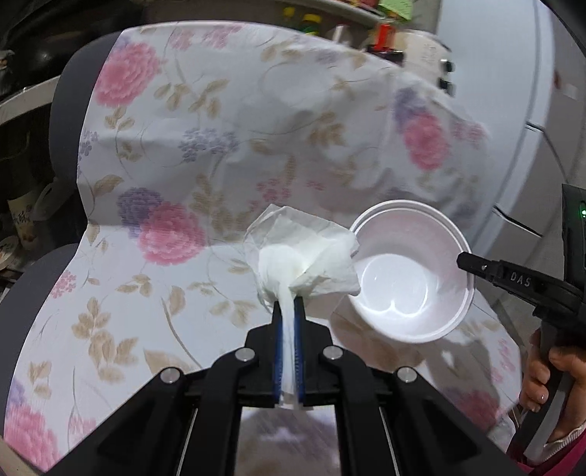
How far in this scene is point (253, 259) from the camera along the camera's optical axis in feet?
0.489

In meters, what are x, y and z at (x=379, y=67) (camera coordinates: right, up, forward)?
(0.142, 0.281, 0.297)

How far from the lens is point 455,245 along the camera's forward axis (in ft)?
0.712

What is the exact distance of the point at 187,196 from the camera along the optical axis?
0.303m

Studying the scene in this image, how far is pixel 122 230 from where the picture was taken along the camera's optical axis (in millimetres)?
304

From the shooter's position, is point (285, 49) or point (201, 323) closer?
point (201, 323)

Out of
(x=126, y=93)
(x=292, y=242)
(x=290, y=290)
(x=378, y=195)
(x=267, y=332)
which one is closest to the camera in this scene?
(x=267, y=332)

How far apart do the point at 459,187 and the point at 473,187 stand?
47mm

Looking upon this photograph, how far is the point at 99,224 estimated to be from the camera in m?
0.290

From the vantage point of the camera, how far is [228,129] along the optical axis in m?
0.271

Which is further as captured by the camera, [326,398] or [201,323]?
[201,323]

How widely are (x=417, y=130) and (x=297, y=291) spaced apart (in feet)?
1.211

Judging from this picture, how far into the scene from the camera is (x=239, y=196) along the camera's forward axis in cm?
32.3

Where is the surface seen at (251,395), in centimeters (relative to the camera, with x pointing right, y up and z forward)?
(-1.2, -4.8, 6.0)

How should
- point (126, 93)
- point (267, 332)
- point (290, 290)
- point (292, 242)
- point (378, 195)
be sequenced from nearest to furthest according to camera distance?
point (267, 332), point (290, 290), point (292, 242), point (126, 93), point (378, 195)

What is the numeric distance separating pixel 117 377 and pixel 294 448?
0.568ft

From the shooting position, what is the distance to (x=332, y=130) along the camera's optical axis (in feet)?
1.011

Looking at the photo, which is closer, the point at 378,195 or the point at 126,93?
the point at 126,93

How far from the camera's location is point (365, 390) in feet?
0.185

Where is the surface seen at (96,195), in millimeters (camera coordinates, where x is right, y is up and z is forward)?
(-287, 68, 257)

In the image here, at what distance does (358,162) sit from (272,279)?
0.884 feet

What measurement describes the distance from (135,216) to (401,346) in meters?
0.411

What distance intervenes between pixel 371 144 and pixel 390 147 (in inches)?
1.49
